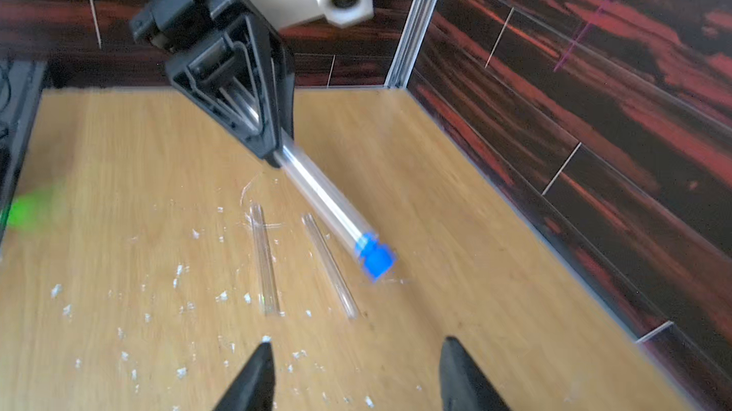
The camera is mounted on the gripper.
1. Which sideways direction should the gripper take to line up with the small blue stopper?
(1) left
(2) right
2
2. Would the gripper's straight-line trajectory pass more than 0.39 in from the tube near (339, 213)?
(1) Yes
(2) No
1
